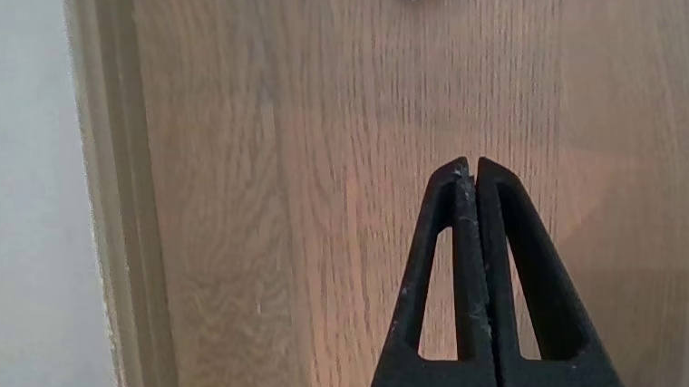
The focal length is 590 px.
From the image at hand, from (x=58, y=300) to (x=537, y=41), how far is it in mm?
433

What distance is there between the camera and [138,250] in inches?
21.28

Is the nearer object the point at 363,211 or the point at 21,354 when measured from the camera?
the point at 21,354

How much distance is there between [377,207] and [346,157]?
5.4 cm

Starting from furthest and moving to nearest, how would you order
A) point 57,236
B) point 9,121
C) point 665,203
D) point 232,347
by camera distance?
1. point 232,347
2. point 665,203
3. point 57,236
4. point 9,121

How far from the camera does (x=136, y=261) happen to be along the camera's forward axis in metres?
0.54

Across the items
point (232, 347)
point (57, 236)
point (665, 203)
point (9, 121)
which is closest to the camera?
point (9, 121)

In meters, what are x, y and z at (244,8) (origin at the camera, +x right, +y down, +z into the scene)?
(-0.084, -0.159, 0.529)

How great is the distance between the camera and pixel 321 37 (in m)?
0.53

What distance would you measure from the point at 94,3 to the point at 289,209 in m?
0.23

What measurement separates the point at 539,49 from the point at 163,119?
33.9 cm

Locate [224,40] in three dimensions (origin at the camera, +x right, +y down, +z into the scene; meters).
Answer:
(-0.102, -0.133, 0.537)

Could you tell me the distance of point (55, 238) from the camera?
46.0cm

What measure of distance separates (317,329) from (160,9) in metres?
0.32

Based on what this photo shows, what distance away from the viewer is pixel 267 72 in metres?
0.54

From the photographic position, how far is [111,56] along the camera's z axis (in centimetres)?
50.9

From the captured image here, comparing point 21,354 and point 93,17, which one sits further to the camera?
point 93,17

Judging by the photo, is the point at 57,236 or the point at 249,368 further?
the point at 249,368

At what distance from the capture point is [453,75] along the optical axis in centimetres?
51.7

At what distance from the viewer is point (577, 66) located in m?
0.50

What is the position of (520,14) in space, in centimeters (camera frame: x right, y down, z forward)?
(15.2, -15.4, 49.9)

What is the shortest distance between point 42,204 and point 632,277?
493 mm

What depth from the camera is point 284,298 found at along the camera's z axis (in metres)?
0.58
